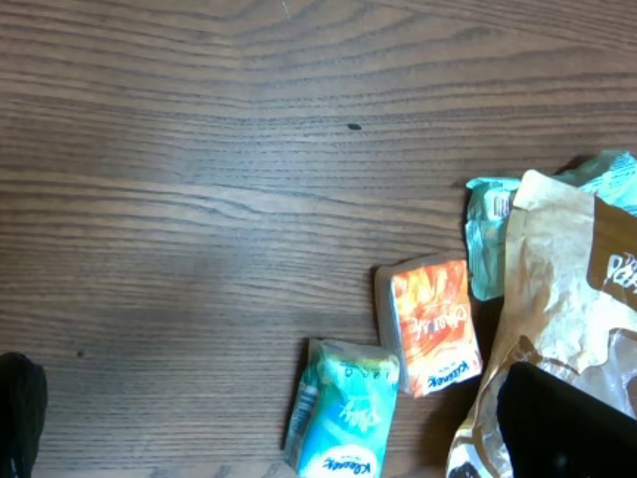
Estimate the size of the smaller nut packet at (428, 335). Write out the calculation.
Physical size ≈ 7.6 cm
Edges: (416, 261), (437, 390)
Apparent size = √((437 − 416)² + (390 − 261)²) = 131 px
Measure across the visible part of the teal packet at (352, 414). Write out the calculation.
Physical size ≈ 5.4 cm
Edges: (295, 402), (390, 423)
Apparent size = √((390 − 295)² + (423 − 402)²) = 97 px
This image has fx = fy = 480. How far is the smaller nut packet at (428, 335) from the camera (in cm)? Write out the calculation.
Depth = focal length × physical size ÷ apparent size = 480 × 7.6 ÷ 131 = 27.8 cm
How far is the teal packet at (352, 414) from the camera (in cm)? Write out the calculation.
Depth = focal length × physical size ÷ apparent size = 480 × 5.4 ÷ 97 = 26.7 cm
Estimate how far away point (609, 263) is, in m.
0.261
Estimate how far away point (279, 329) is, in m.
0.284
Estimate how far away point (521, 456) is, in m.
0.088
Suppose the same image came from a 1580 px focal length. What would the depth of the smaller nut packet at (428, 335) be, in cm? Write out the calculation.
Depth = focal length × physical size ÷ apparent size = 1580 × 7.6 ÷ 131 = 91.7 cm
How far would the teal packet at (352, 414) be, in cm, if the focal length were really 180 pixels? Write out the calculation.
Depth = focal length × physical size ÷ apparent size = 180 × 5.4 ÷ 97 = 10.0 cm
